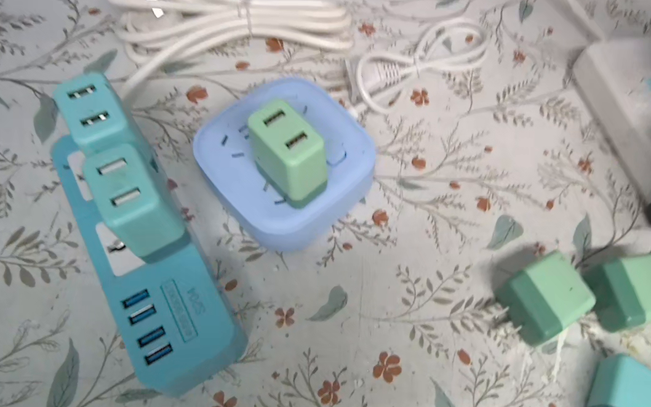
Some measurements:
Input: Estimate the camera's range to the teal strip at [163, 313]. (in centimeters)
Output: I'd estimate 23.3 centimeters.
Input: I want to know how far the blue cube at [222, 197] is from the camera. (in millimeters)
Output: 274 millimeters from the camera.
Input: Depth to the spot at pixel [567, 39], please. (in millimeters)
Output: 366 millimeters or so.
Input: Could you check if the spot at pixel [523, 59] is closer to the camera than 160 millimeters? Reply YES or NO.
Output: NO.
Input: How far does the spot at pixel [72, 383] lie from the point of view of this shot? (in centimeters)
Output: The camera is 24.9 centimeters from the spot at pixel [72, 383].
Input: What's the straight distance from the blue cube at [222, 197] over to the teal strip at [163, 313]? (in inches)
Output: About 2.9 inches apart.
